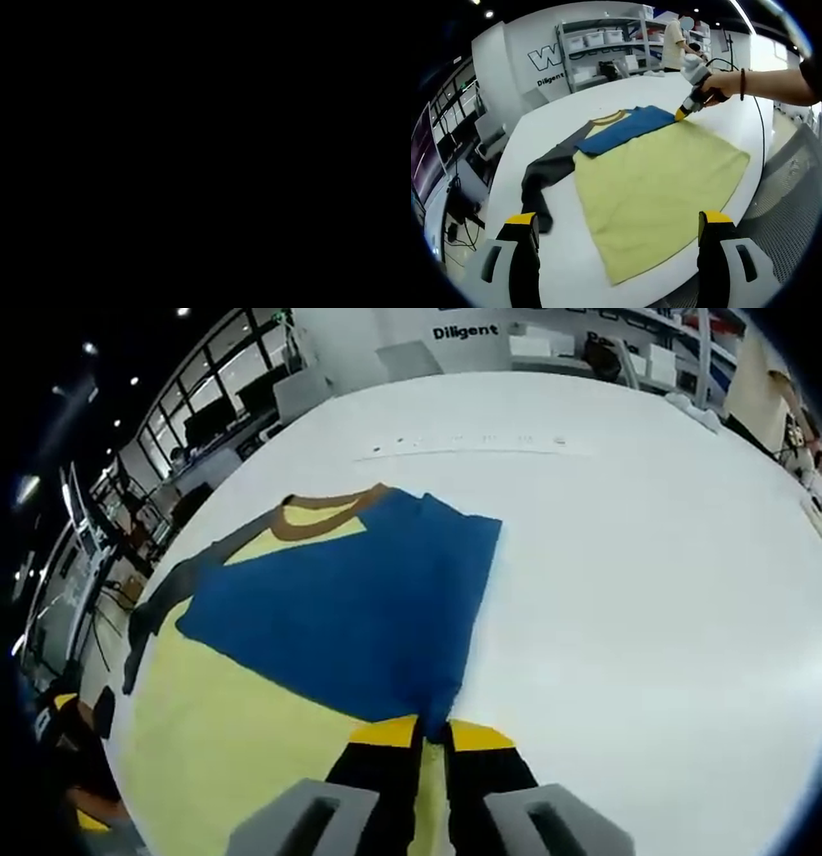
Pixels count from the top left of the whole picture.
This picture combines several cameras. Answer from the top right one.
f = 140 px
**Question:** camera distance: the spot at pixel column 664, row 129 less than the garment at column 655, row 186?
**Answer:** No.

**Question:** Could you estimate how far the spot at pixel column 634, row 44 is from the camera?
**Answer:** 182.2 centimetres.

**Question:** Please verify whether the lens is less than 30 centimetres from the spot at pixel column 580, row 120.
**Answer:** No.

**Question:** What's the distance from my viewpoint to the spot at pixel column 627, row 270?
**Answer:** 12.6 centimetres.

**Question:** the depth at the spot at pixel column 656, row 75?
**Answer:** 106.2 centimetres.

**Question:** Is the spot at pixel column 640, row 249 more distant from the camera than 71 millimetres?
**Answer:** Yes.

